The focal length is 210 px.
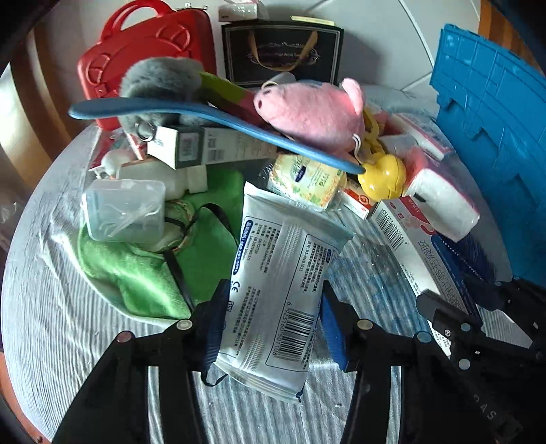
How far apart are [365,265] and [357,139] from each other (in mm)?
123

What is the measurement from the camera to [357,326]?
7.5 centimetres

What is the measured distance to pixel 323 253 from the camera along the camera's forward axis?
0.377 feet

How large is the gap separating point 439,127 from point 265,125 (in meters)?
0.496

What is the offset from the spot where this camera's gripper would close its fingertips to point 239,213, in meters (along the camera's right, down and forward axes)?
(-0.033, -0.052, 0.079)

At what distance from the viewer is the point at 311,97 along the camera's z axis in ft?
0.500

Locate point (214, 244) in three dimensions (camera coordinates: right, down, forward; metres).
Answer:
(-0.054, 0.012, 0.189)

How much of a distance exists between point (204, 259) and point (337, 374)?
6.03 inches

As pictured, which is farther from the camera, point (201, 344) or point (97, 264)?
point (97, 264)

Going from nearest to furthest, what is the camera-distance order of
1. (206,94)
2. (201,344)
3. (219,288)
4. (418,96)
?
(201,344), (219,288), (206,94), (418,96)

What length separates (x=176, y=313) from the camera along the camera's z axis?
0.507 ft

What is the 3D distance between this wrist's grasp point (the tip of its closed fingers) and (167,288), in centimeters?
9.2

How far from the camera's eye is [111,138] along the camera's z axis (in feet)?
1.016

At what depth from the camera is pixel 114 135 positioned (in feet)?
1.057

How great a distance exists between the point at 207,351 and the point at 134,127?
21.3cm

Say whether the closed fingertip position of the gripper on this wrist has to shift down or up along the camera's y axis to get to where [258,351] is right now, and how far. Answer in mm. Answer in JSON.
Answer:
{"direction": "down", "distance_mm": 23}

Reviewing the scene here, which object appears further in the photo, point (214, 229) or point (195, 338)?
point (214, 229)

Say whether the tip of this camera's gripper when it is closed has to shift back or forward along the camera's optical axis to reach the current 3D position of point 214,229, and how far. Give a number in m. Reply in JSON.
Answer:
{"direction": "forward", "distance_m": 0.066}

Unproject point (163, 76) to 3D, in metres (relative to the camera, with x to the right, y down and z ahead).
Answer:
(-0.094, -0.134, 0.126)

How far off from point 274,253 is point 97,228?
0.612 feet

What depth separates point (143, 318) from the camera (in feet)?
0.507

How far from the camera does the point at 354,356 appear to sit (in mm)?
64

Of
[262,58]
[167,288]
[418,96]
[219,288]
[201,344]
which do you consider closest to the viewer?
[201,344]

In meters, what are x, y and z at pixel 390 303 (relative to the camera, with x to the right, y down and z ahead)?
(0.114, 0.069, 0.171)

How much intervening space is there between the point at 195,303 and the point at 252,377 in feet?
0.295

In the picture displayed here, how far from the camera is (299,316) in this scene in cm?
9.9

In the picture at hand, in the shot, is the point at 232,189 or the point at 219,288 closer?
the point at 219,288
